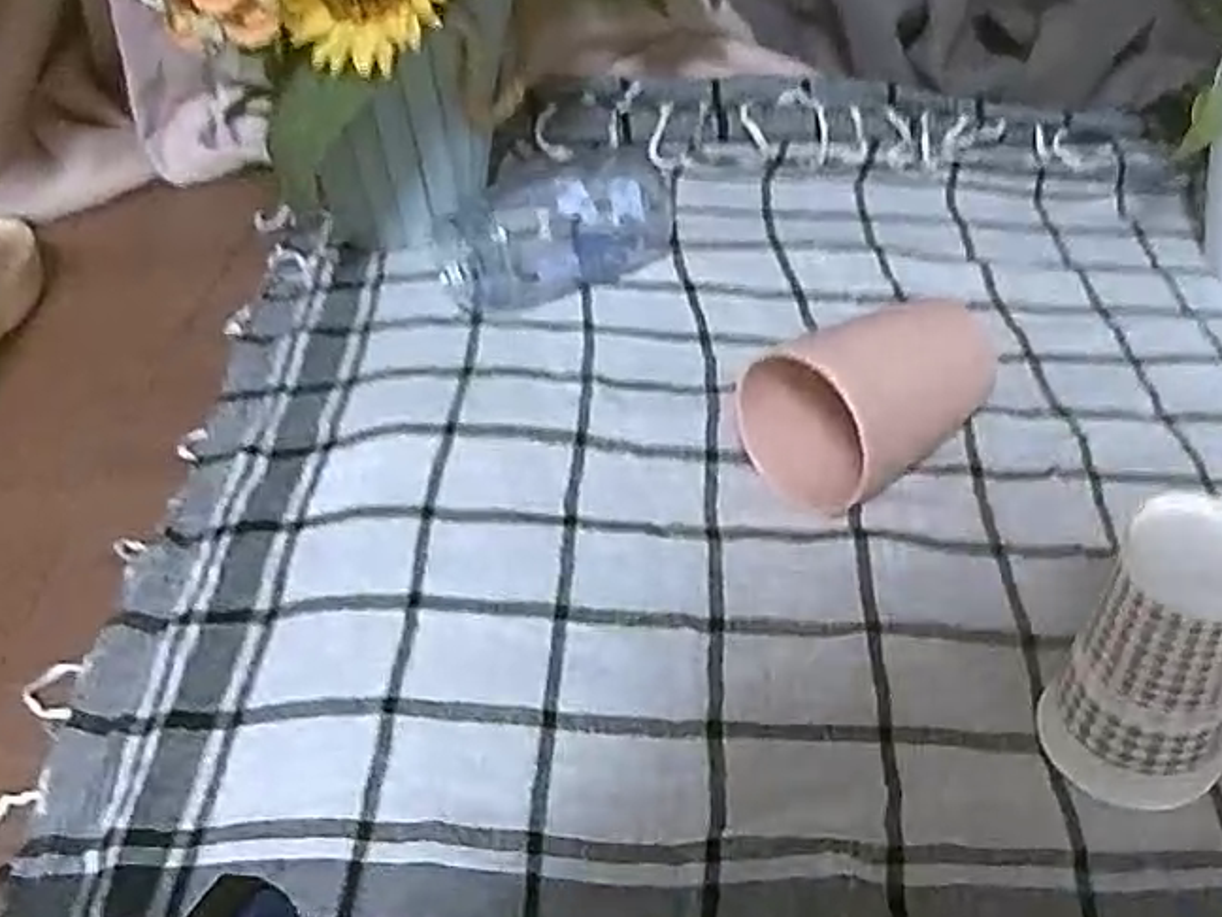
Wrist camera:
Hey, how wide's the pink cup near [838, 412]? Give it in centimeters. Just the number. 6.6
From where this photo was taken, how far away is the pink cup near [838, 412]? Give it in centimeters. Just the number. 48.9
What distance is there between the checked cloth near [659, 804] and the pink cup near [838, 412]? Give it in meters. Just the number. 0.192
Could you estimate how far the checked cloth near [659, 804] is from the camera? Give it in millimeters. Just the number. 381
